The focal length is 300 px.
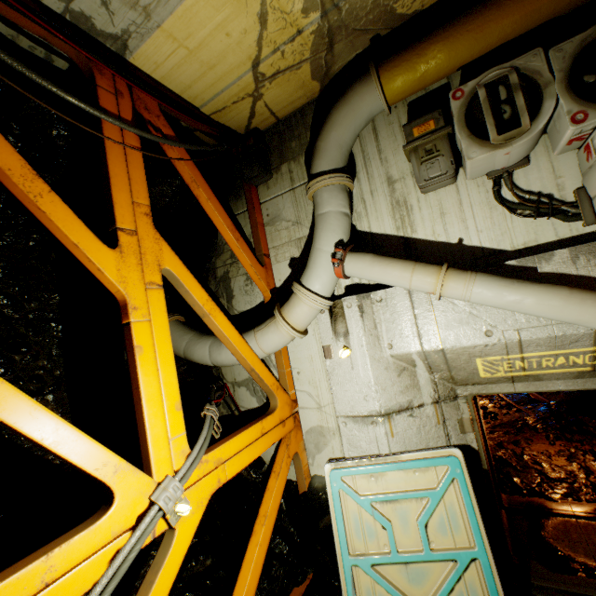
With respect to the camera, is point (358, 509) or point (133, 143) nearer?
point (133, 143)

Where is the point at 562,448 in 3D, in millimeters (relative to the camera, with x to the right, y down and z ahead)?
(5588, 3172, 6285)

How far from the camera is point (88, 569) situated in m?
2.17

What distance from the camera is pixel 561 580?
3.64 metres

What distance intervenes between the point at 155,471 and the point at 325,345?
240cm

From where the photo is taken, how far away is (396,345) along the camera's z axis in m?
3.81

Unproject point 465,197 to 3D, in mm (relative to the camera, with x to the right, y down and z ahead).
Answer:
(2052, -1229, 3658)

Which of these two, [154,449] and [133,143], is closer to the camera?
[154,449]

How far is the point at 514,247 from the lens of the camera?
11.2ft

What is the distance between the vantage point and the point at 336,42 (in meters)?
3.71

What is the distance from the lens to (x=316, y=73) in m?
4.11

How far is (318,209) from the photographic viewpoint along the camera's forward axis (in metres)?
3.93

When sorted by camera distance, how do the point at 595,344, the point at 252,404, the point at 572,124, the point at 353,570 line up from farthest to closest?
the point at 252,404 → the point at 353,570 → the point at 595,344 → the point at 572,124

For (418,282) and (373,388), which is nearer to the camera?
(418,282)

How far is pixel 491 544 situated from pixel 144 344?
4.85 m

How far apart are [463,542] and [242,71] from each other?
611cm

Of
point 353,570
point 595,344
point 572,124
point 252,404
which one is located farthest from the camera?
point 252,404

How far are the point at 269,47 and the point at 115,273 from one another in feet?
10.6

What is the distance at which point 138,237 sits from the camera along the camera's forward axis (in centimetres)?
307

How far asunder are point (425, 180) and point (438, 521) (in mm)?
3853

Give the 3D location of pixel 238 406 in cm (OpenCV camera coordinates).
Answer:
(-110, 202, 554)

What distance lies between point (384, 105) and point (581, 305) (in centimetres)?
297

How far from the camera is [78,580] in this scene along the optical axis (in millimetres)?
2105
